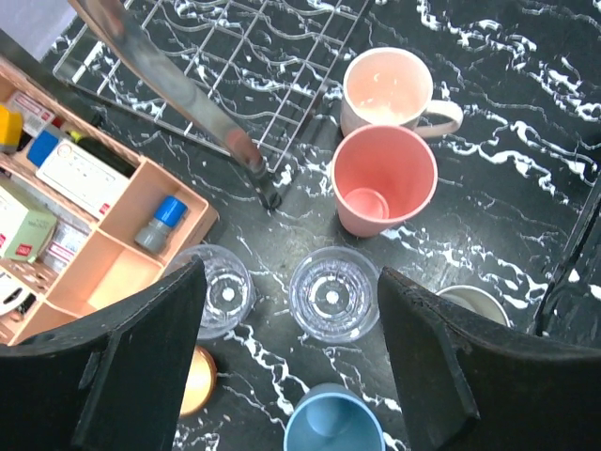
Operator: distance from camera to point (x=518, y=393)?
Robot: The camera is 55mm from point (x=518, y=393).
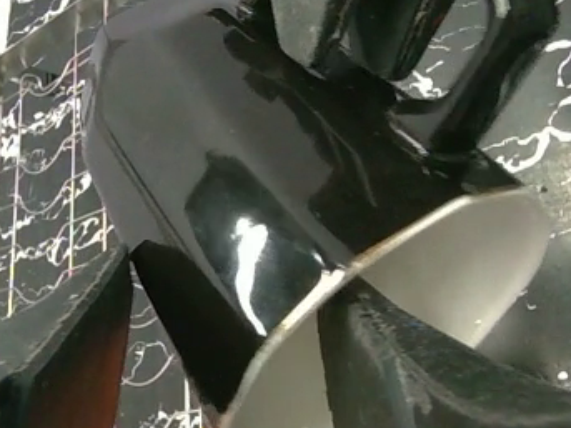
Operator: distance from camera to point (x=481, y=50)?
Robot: The camera is 110mm from point (x=481, y=50).
